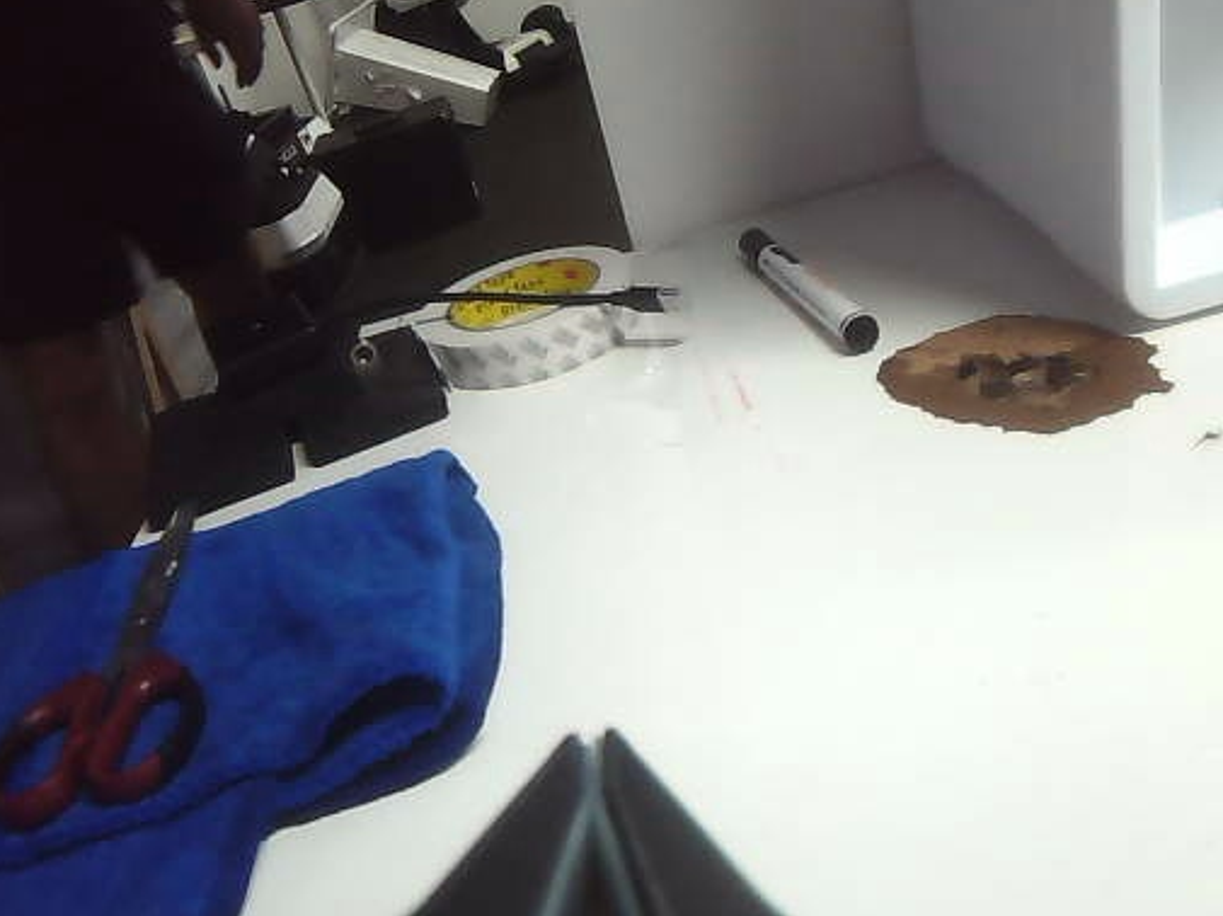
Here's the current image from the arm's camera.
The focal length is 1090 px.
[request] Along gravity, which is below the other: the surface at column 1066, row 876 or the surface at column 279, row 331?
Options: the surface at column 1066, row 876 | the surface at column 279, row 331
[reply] the surface at column 1066, row 876
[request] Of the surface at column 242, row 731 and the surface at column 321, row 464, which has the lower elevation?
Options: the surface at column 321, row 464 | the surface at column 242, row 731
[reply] the surface at column 321, row 464
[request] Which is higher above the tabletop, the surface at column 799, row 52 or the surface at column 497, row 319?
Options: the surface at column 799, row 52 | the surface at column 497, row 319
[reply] the surface at column 799, row 52
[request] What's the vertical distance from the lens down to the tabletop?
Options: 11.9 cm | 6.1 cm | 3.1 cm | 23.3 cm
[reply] 23.3 cm
